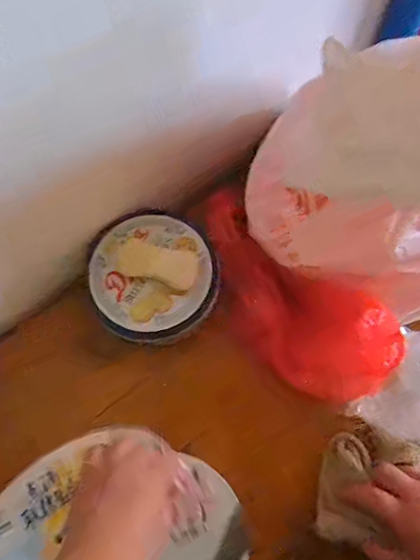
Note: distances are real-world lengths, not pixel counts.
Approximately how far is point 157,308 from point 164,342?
0.121 ft

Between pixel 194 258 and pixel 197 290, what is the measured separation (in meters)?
0.036

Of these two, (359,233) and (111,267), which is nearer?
(359,233)

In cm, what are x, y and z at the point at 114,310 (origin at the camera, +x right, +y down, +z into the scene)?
(-10.2, 3.2, 47.2)

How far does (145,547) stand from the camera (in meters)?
0.366

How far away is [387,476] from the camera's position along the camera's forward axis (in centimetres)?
43.6

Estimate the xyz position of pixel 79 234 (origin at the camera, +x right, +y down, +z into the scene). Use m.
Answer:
(-0.154, -0.054, 0.518)

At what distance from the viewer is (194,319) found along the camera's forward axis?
0.470m

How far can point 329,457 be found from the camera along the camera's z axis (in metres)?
0.455

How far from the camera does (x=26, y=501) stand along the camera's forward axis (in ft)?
1.529

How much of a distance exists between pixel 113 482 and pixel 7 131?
372 mm

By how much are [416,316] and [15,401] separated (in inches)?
18.74

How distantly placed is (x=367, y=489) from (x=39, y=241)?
43.2 centimetres

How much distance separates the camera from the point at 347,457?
1.483 ft

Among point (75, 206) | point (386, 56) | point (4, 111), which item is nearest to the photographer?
point (386, 56)

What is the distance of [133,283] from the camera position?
478 mm

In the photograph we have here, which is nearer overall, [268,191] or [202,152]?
[268,191]

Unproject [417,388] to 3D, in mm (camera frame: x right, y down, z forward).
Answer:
(227, 119, 482)

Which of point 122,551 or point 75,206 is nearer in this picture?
point 122,551

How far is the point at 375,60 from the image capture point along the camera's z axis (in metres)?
0.357

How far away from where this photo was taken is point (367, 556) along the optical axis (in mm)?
413

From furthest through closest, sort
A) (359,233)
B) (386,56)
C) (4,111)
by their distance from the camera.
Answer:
(4,111), (359,233), (386,56)

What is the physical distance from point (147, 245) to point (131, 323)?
88 mm
